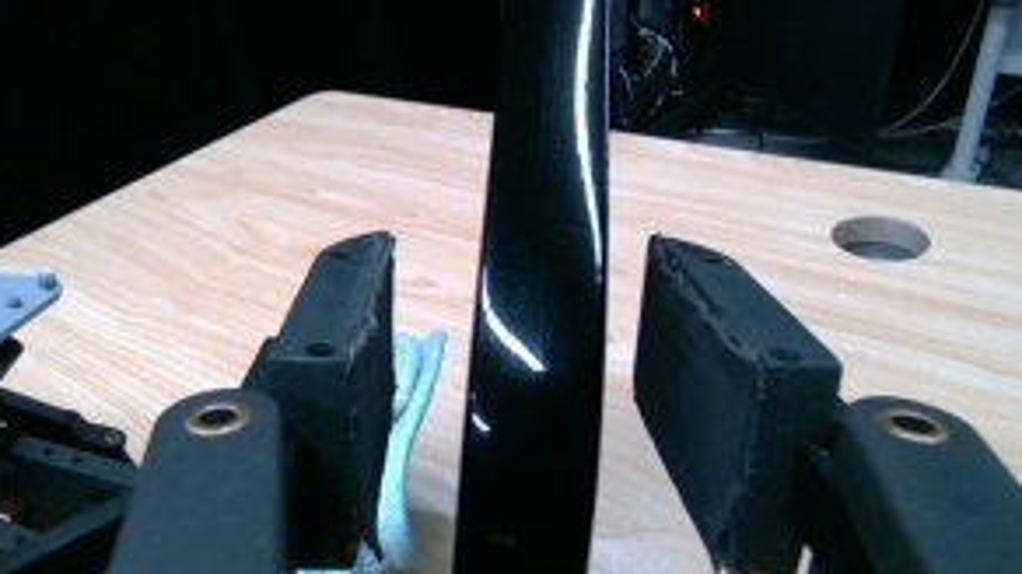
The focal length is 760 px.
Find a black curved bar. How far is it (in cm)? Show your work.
Location: (530, 460)
Edge pixels: (479, 267), (605, 276)
Size in pixels = √((605 - 479)² + (276 - 267)²) = 126 px
True size ≈ 1.4 cm
Depth = focal length · true size / size in pixels = 760 · 1.4 / 126 = 8.4 cm
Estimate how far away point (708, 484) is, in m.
0.08
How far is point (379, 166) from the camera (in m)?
0.61
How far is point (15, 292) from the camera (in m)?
0.23
